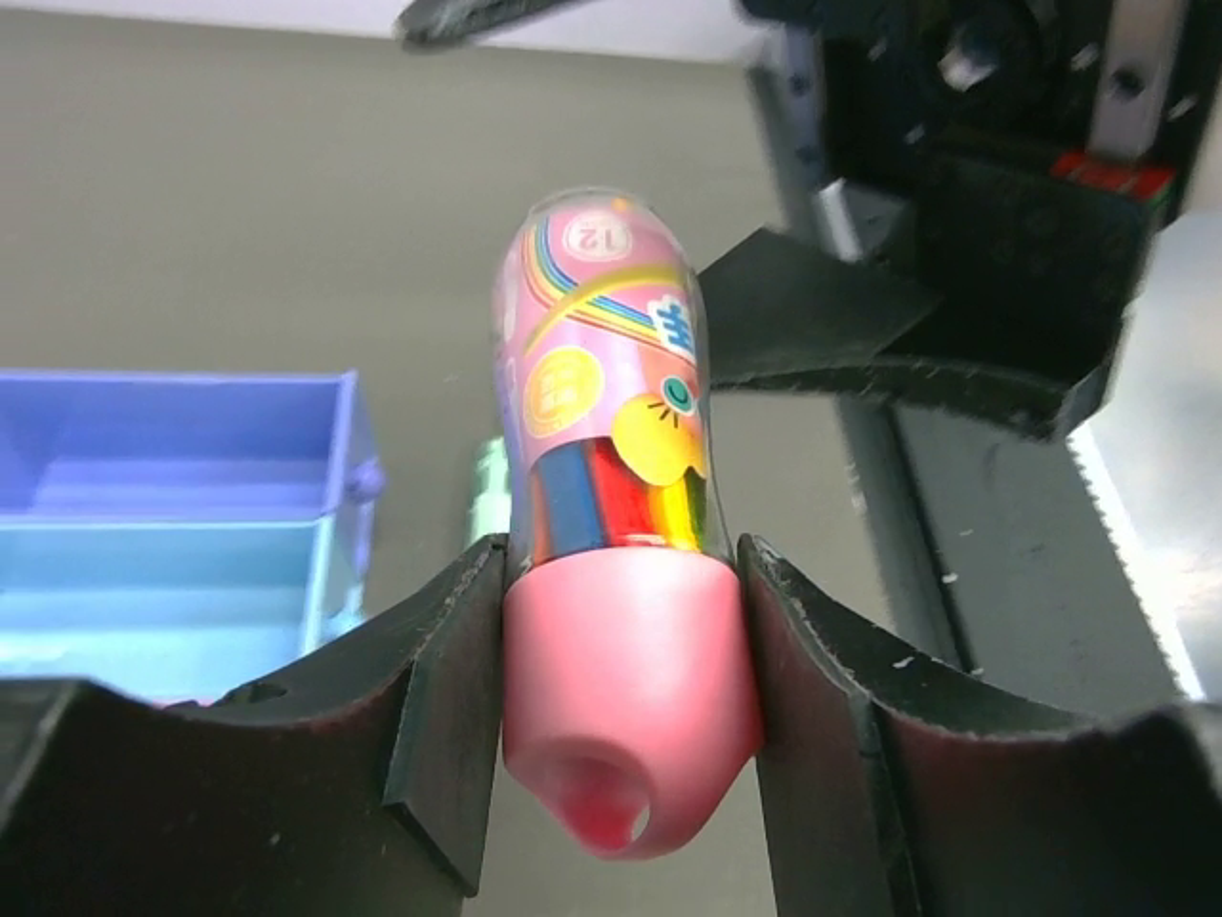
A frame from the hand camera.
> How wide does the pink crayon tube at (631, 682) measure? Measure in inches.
1.5 inches or so.
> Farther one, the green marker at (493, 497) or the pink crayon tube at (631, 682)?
The green marker is further.
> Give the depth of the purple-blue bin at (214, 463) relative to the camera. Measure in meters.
0.396 meters or so.
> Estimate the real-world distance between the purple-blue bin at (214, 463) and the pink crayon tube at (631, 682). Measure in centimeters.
Straight line: 36.4 centimeters.
